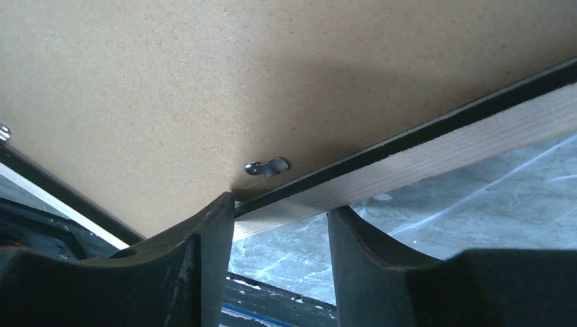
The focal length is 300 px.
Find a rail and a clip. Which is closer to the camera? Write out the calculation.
Rail: pixel (442, 140), depth ≈ 9.3 cm
Clip: pixel (267, 166), depth ≈ 13.2 cm
Depths: 9.3 < 13.2
Closer: rail
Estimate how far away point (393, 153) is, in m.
0.102
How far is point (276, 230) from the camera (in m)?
0.183
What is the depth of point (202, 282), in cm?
8.7
